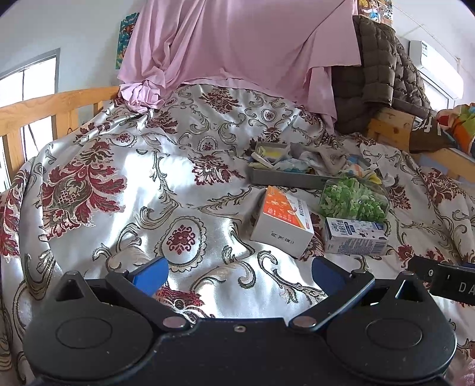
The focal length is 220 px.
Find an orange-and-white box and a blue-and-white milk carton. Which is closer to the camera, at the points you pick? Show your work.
Orange-and-white box: pixel (282, 220), depth ≈ 28.2 cm
Blue-and-white milk carton: pixel (355, 236), depth ≈ 31.4 cm
Comparison: 28.2 < 31.4
Closer to the camera: orange-and-white box
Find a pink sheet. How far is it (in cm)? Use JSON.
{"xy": [237, 44], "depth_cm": 95.3}
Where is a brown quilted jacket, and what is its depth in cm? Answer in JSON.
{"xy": [380, 74], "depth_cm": 66.0}
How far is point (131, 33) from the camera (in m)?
0.847
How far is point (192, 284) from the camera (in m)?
0.205
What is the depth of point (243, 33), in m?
0.929
